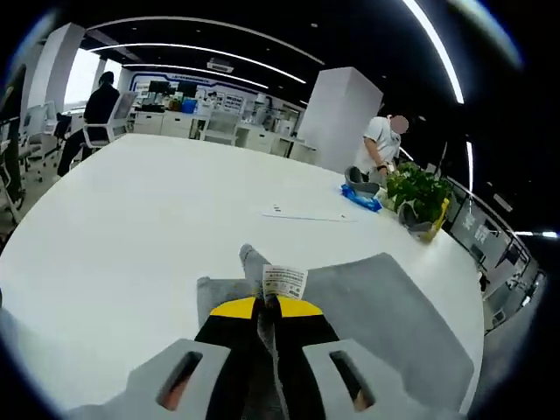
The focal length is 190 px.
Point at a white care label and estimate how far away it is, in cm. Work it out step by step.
Position in the image: (284, 282)
Edges: (262, 279), (305, 283)
Size in the image = √((305 − 262)² + (283 − 279)²) = 43 px
Real size ≈ 3.0 cm
Depth = focal length × real size / size in the image = 190 × 3.0 / 43 = 13.3 cm
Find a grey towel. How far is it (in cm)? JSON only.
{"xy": [386, 306], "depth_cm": 20.9}
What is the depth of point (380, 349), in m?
0.141
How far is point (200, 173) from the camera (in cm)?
42.4
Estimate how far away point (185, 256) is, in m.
0.192
